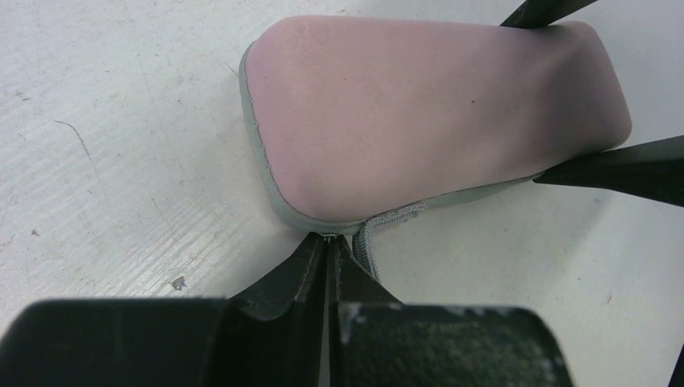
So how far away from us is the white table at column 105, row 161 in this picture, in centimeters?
13 cm.
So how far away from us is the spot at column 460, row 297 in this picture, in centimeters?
17 cm.
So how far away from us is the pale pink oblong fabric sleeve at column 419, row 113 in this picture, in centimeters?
12 cm.
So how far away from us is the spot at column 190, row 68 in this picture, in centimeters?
15 cm.
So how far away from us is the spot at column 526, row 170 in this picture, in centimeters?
14 cm.
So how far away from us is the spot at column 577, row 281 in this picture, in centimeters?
19 cm.
